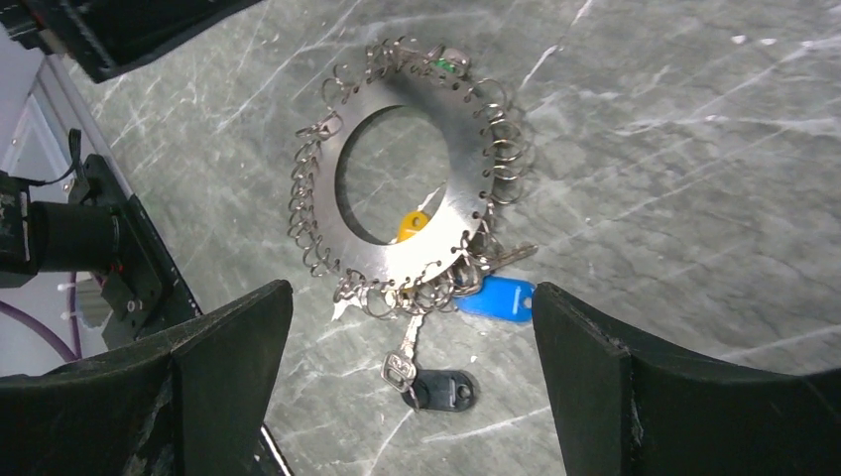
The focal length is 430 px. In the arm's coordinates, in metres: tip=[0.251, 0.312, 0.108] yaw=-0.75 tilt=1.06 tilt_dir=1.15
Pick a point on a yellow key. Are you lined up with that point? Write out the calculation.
Yellow key: at (416, 218)
Going straight down, the gripper lands at: (505, 286)
Offset right in the picture ~ -0.055 m
Offset up in the picture ~ 0.040 m
Picture right, in the arm's axes = (cos(yaw), sin(yaw)) = (cos(-0.75), sin(-0.75)) = (0.732, -0.682)
Picture up, in the arm's axes = (-sin(yaw), cos(yaw)) = (0.682, 0.732)
Move = offset right * picture right + offset up * picture up = -0.055 * (0.732, -0.682) + 0.040 * (0.682, 0.732) = (-0.013, 0.067) m
Goal = tip + move = (0.251, 0.312) + (-0.013, 0.067) = (0.238, 0.379) m
Distance to move = sqrt((-0.013)**2 + 0.067**2) = 0.068 m
Lined up (within 0.02 m)? 0.068 >= 0.02, so no
